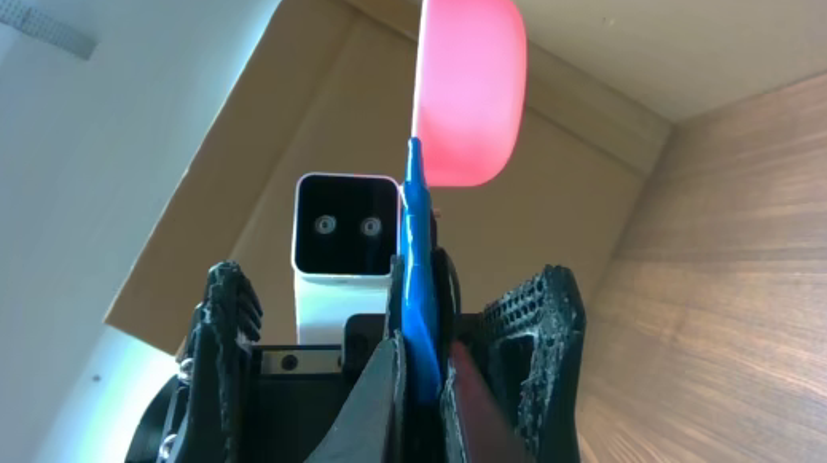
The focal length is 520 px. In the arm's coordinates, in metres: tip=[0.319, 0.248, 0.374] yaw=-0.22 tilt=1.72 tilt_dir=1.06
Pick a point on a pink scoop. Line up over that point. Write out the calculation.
Pink scoop: at (470, 58)
Going straight down, the gripper lands at: (423, 364)
Offset right in the image ≈ 0.061 m
Offset up in the image ≈ 0.057 m
Image right, in the arm's axes = (cos(yaw), sin(yaw)) = (cos(-0.22), sin(-0.22)) = (0.976, -0.218)
Image up, in the arm's axes = (-sin(yaw), cos(yaw)) = (0.218, 0.976)
Move = offset right · image right + offset up · image up = 0.061 · (0.976, -0.218) + 0.057 · (0.218, 0.976) = (0.072, 0.042) m
Goal = tip + move = (0.319, 0.248) + (0.072, 0.042) = (0.391, 0.290) m
Length of the move = √(0.072² + 0.042²) = 0.083 m
Lined up before the move (within 0.02 m)? 0.083 ≥ 0.02, so no
